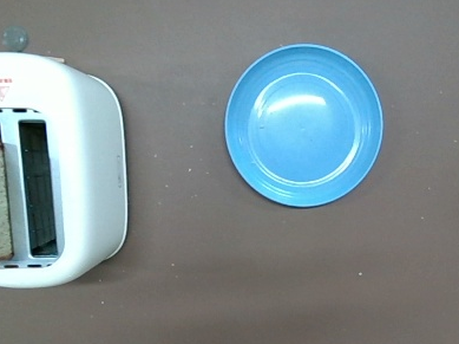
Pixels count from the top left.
Along the viewing direction, how far away is the toaster?
(1) 16.5 inches
(2) 28.8 inches
(3) 9.4 inches
Answer: 1
Measured side to side, is the blue plate larger than 3.1 inches?
(1) No
(2) Yes
Answer: 2
How far back from the lens is the blue plate?
(1) 23.2 inches
(2) 14.5 inches
(3) 9.1 inches
(4) 5.7 inches
Answer: 1
